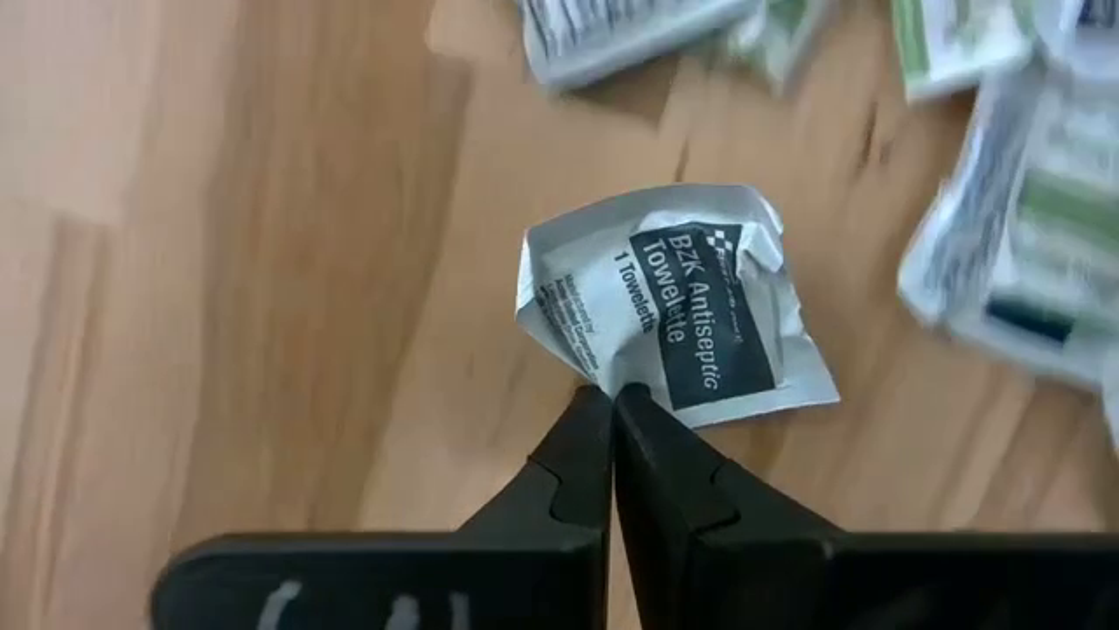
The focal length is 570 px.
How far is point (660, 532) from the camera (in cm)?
7.1
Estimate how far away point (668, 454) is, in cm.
7.6
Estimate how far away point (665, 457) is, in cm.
7.5
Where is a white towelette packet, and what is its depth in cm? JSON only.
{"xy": [658, 303], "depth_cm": 10.0}
